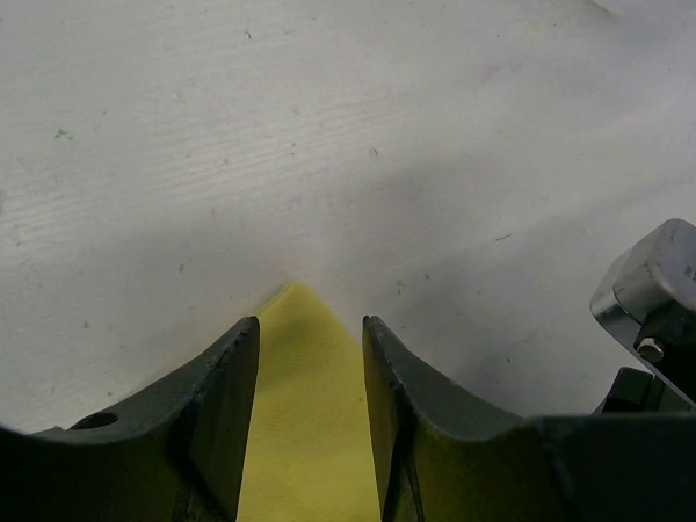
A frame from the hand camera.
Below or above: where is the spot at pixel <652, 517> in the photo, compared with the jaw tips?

Below

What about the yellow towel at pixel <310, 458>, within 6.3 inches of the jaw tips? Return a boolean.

True

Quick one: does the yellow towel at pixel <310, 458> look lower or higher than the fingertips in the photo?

Lower

